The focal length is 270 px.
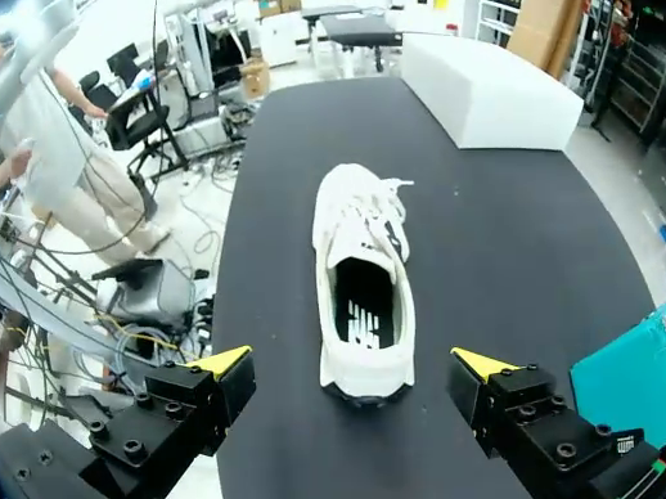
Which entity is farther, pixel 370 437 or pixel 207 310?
pixel 207 310

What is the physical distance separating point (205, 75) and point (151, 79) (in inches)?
18.84

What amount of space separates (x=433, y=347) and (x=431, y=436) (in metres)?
0.095

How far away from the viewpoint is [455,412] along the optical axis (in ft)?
0.706

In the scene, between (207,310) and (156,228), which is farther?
(156,228)

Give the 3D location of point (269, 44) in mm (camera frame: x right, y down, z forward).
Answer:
(-872, -2647, 2724)

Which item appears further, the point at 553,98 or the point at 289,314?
the point at 553,98

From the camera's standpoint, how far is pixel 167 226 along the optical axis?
1493 millimetres

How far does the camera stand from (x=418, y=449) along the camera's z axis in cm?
20.0

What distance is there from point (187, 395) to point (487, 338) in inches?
11.42

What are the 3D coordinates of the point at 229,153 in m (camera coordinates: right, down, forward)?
(-0.768, -0.703, 1.818)

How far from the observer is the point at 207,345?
0.929 metres

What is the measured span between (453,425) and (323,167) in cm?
40.5

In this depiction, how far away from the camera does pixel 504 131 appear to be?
1.315 feet

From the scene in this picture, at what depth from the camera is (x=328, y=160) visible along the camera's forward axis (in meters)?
0.445

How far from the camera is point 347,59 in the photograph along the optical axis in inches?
51.91

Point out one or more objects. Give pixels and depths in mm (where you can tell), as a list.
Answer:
- teal shoebox (634, 380)
- shoe (364, 282): 269 mm

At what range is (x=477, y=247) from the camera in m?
0.320
